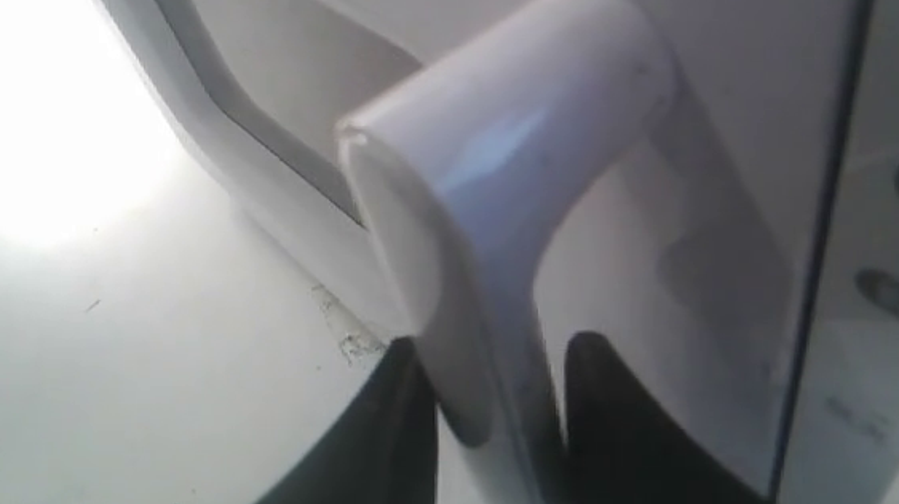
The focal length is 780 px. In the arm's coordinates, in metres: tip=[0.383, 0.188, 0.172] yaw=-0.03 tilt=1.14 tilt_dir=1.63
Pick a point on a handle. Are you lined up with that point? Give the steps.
Handle: pixel (499, 161)
Going straight down, the gripper lands at: (490, 416)
Gap right in the image ≈ 0.009 m
Gap up in the image ≈ 0.000 m
Image right, in the arm's axes = (cos(yaw), sin(yaw)) = (cos(-0.03), sin(-0.03)) = (1.000, -0.030)
Image up, in the arm's axes = (-sin(yaw), cos(yaw)) = (0.030, 1.000)
Move = gap right × image right + gap up × image up = 0.009 × (1.000, -0.030) + 0.000 × (0.030, 1.000) = (0.009, 0.000) m
New position = tip + move = (0.383, 0.188) + (0.009, 0.000) = (0.392, 0.188) m
Length of the move = √(0.009² + 0.000²) = 0.009 m
Lined up (within 0.02 m)? 0.009 < 0.02, so yes
